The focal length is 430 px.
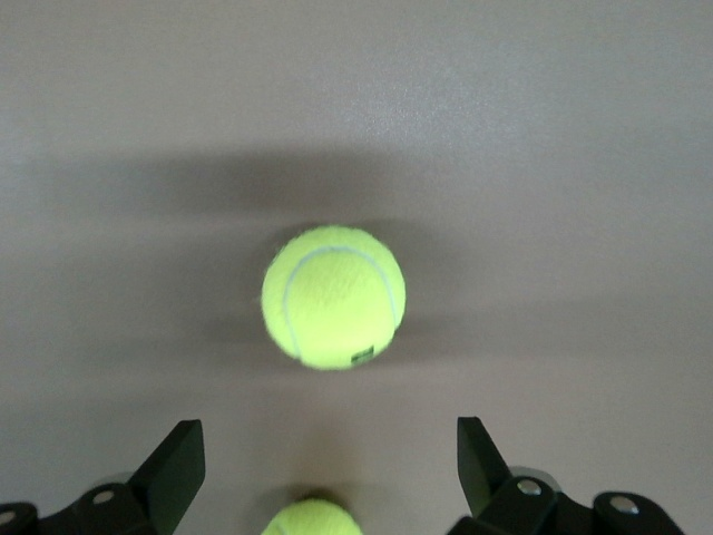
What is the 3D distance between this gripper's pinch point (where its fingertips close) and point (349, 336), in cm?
3.9

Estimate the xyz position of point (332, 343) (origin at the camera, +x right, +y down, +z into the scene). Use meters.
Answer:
(-0.012, 0.032, 0.187)

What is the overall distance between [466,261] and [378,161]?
71 millimetres

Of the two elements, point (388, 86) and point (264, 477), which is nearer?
point (388, 86)

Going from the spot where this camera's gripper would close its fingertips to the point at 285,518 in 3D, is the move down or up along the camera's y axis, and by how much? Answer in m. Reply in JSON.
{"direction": "down", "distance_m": 0.085}

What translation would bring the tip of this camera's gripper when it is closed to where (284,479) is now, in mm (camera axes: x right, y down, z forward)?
(-36, 73, 107)

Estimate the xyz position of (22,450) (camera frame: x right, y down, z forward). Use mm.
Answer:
(-209, 113, 265)

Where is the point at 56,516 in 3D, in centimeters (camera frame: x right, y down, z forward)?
(-7.4, 6.0, 10.4)

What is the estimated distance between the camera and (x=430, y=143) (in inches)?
8.53

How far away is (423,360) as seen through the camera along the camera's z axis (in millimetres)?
249

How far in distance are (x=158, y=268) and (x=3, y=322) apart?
0.10m

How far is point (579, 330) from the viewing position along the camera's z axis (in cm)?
24.3

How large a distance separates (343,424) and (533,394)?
0.11 metres

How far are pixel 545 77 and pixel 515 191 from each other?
5.6 cm

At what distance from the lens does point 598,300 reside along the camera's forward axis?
23.9 cm

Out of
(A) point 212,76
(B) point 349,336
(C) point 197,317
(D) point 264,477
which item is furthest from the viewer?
(D) point 264,477

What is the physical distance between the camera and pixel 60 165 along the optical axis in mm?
220

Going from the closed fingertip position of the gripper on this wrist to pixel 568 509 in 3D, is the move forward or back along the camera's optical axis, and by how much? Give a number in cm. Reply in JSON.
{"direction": "back", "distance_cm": 6.2}

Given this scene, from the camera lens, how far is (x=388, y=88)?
210 millimetres

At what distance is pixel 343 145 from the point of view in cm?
21.7

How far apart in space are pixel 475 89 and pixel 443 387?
163mm

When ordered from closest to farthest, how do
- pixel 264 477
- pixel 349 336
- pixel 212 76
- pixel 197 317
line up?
1. pixel 349 336
2. pixel 212 76
3. pixel 197 317
4. pixel 264 477

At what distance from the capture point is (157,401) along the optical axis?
25.6cm

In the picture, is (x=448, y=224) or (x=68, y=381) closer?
(x=448, y=224)

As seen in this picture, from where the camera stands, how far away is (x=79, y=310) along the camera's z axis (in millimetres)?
241

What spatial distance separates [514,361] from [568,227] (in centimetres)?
8.1

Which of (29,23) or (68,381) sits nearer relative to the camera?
(29,23)
